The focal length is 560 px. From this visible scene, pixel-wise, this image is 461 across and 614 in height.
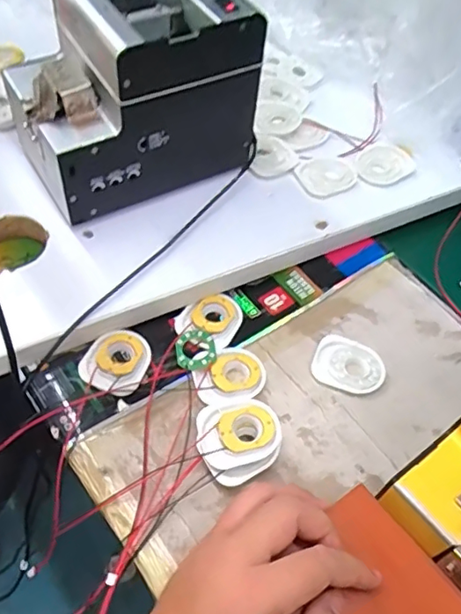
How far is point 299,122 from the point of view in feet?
1.939

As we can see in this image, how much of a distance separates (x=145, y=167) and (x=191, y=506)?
0.282 meters

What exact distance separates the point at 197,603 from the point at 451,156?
0.488 meters

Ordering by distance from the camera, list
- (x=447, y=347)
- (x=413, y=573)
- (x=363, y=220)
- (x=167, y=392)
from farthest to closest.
(x=363, y=220), (x=447, y=347), (x=167, y=392), (x=413, y=573)

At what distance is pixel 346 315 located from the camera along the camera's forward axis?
50.5 cm

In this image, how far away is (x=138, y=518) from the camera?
0.374 metres

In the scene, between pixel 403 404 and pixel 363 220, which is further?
pixel 363 220

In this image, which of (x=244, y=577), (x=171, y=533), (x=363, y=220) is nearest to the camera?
(x=244, y=577)

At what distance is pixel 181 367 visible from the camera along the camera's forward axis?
451 mm

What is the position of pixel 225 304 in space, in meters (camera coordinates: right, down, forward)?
(-0.005, -0.001, 0.493)

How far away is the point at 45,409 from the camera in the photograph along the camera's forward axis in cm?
42.0

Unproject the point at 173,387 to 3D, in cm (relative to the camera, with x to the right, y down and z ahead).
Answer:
(-4.5, 6.4, 44.3)

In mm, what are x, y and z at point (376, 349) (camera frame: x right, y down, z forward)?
(124, 37, 486)

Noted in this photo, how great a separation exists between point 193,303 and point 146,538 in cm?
20.1

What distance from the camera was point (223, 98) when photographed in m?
0.480

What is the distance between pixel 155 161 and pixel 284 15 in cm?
31.9

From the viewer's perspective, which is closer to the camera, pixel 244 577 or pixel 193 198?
pixel 244 577

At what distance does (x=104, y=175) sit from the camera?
18.49 inches

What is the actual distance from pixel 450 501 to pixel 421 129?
38.3 centimetres

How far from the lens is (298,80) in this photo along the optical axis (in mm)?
645

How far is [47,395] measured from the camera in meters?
0.428

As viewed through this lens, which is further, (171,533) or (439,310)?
(439,310)

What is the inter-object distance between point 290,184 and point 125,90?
7.57 inches
